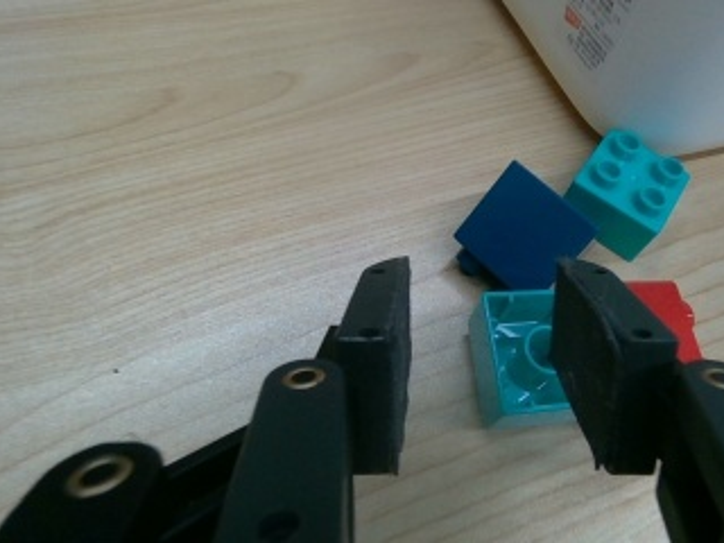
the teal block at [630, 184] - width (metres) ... 0.031
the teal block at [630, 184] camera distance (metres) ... 0.160
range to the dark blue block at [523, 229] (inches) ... 5.5
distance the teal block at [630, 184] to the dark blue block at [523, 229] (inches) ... 1.8
